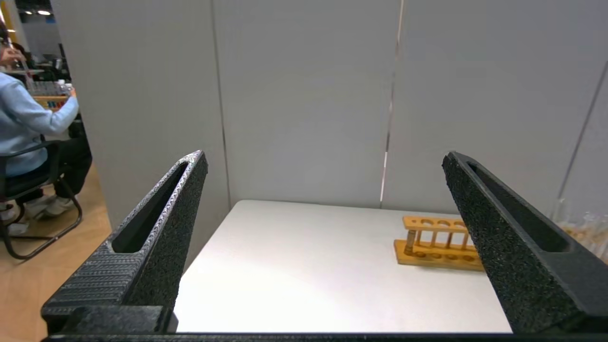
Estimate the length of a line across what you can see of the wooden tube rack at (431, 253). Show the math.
True size ~ 9.1 cm
Opposite edges: (438, 266), (442, 218)
Size in pixels = sqrt((442 - 438)**2 + (266 - 218)**2) = 48 px
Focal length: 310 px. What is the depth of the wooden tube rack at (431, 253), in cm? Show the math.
Depth = focal length * true size / size in pixels = 310 * 9.1 / 48 = 58.8 cm
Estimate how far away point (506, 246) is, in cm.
8.5
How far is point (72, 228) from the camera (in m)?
2.205
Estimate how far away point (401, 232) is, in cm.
66.5
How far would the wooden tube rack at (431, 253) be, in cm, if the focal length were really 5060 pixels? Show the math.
Depth = focal length * true size / size in pixels = 5060 * 9.1 / 48 = 959.3 cm
